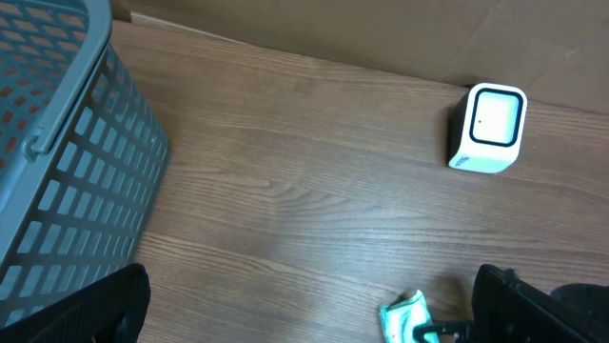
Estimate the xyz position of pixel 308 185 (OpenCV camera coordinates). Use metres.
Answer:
(0.004, 0.020, 0.513)

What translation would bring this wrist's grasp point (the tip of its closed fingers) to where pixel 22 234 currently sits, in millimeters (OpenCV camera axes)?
(-206, 11, 128)

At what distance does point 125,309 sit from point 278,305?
0.41 meters

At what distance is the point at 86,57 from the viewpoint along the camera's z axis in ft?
0.83

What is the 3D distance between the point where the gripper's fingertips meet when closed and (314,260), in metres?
0.40

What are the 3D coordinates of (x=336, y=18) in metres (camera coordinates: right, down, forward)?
(0.050, -0.256, 0.510)

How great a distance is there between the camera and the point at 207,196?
0.51 metres

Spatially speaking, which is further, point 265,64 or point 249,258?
point 265,64

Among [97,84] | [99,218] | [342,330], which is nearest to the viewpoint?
[97,84]

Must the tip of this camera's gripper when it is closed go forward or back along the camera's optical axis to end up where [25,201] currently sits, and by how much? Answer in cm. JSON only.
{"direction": "forward", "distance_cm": 12.8}

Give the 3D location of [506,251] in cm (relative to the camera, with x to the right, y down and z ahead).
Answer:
(31.6, 12.3, 48.4)

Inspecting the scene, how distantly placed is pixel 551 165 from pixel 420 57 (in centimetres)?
29.2

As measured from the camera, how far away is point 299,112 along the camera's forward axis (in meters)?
0.55

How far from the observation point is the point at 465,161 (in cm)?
49.4

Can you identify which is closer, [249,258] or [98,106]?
[98,106]

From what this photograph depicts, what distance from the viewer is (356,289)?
465 mm

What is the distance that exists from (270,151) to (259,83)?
136 millimetres

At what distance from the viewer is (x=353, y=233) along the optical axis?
490mm

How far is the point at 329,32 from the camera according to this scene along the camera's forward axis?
0.54m

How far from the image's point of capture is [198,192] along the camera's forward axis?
0.51m

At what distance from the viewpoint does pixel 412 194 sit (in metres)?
0.51

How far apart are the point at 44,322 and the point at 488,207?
0.57 m

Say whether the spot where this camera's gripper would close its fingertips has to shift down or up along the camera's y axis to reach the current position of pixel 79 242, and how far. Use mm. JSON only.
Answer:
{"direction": "down", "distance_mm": 38}

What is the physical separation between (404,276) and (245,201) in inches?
10.89

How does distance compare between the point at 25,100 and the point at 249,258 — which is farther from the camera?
the point at 25,100

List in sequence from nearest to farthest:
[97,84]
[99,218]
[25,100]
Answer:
[97,84], [99,218], [25,100]

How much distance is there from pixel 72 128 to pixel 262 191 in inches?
11.35
